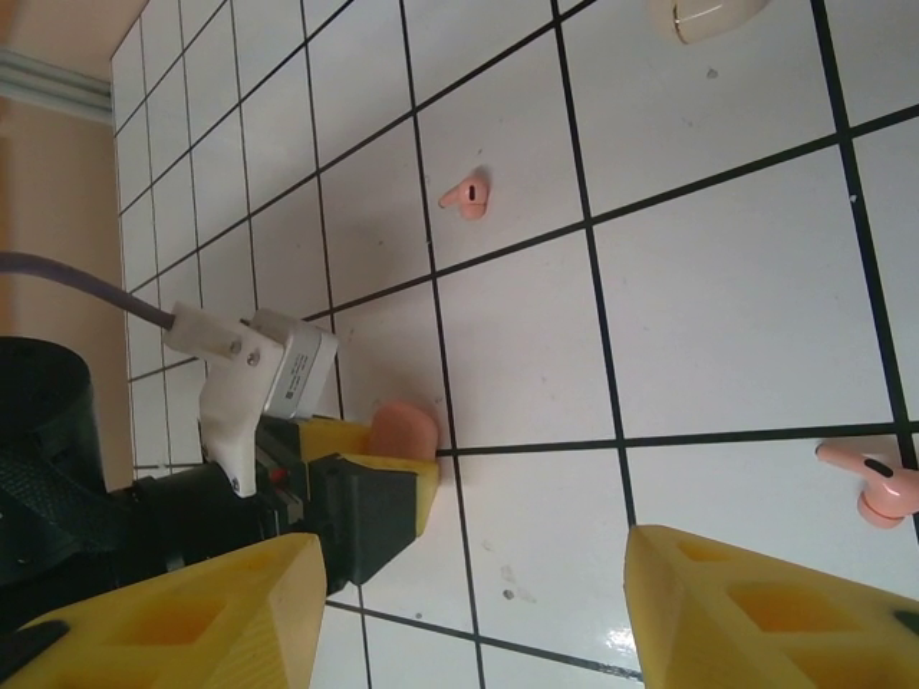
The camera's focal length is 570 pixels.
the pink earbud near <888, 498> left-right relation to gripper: Right.
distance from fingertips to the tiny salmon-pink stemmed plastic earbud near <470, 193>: 0.228 m.
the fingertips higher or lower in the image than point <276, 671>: Higher.
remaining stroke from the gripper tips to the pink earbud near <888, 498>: 0.068 m.
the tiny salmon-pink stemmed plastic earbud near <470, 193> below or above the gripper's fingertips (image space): Above.
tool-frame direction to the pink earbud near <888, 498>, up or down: Down.
